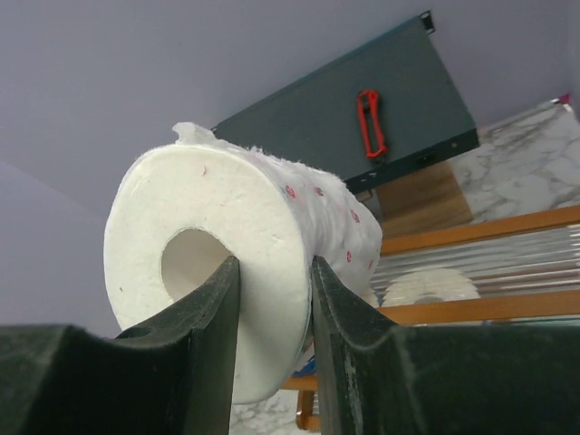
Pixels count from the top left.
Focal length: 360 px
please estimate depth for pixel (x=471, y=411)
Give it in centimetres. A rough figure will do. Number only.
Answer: 3
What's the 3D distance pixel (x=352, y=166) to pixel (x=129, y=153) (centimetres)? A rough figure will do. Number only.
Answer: 60
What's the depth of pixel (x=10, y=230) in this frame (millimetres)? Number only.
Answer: 827
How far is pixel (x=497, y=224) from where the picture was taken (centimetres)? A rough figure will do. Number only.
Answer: 37
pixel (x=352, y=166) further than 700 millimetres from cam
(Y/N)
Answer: N
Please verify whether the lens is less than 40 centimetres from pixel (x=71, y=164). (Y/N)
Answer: N
